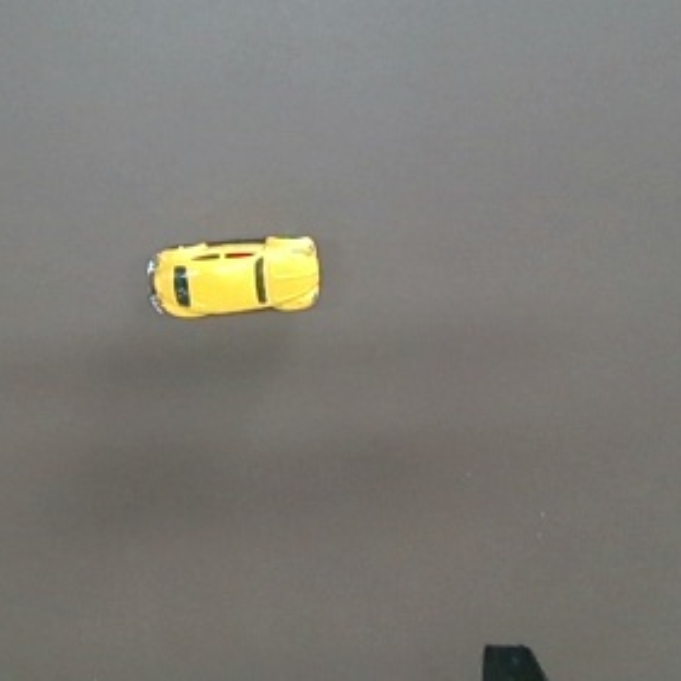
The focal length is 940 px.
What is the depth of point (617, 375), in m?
0.63
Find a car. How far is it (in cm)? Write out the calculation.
Position in the image: (233, 276)
Opposite edges: (151, 282), (320, 272)
Size in pixels = √((320 − 151)² + (282 − 272)²) = 169 px
Physical size ≈ 10.8 cm
Distance = focal length × physical size ÷ size in pixels = 940 × 10.8 ÷ 169 = 60.1 cm
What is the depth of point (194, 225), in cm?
61.3
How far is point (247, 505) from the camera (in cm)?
65.3
